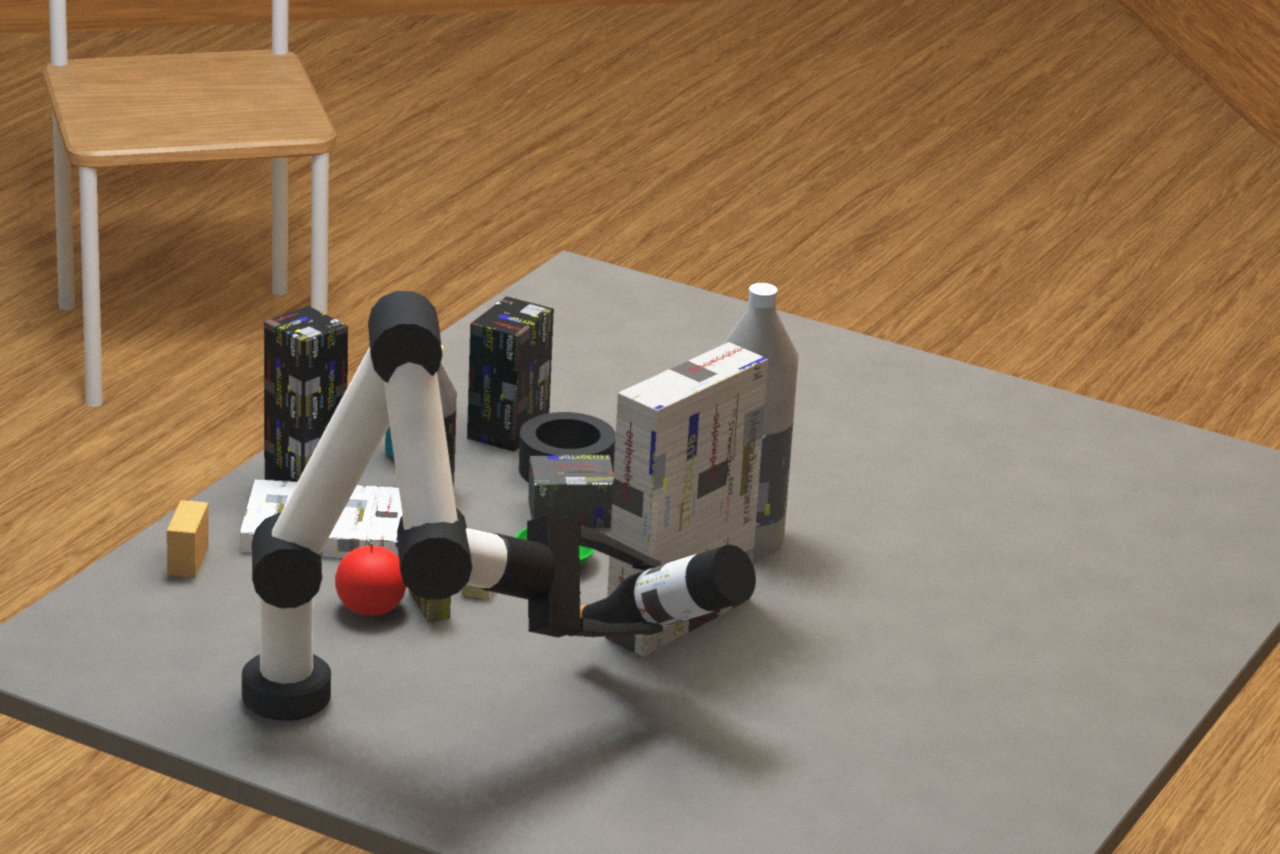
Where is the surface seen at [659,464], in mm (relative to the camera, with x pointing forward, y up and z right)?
(3469, -39, 20)

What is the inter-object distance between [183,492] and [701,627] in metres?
1.927

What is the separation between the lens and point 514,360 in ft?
12.840

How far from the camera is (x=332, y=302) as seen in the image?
19.803ft

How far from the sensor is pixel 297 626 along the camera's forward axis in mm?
3395

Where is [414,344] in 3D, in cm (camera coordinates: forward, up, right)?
(324.8, 7.9, -21.7)

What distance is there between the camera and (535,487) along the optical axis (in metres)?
3.780

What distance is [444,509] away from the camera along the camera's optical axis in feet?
10.649

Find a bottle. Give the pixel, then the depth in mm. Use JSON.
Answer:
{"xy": [679, 589], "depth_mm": 3385}

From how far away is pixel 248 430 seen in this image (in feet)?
18.315

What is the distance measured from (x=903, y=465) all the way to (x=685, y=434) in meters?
0.568

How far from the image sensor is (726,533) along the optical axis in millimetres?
3607

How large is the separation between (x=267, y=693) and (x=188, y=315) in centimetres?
262.7

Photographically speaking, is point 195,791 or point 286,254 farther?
point 286,254

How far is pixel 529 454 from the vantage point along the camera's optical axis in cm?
388.4

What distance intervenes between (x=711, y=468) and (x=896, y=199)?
3103 mm

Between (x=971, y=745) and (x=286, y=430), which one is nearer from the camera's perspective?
(x=971, y=745)

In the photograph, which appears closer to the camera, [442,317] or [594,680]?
[594,680]
